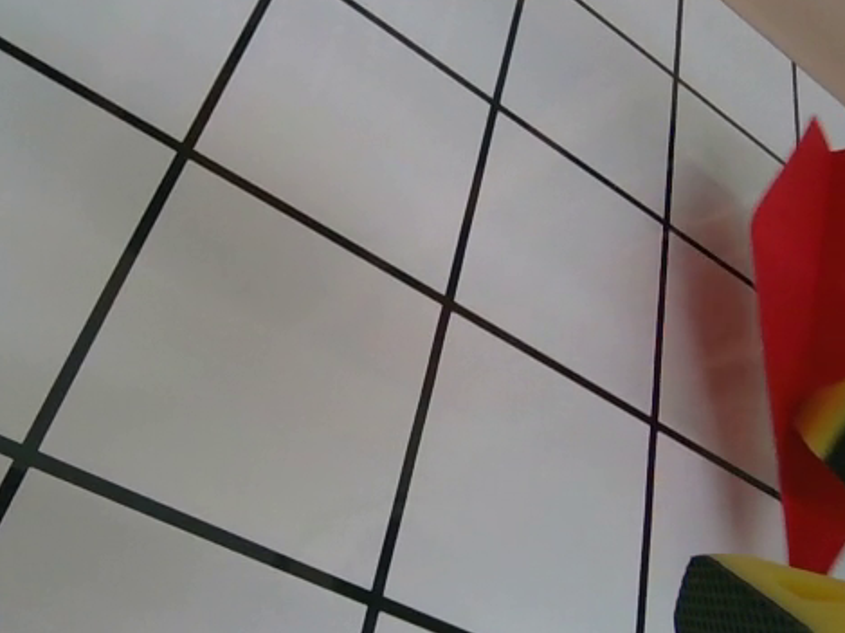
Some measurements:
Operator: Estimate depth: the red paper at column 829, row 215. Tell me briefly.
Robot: The red paper is at a depth of 0.292 m.
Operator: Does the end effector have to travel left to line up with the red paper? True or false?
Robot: false
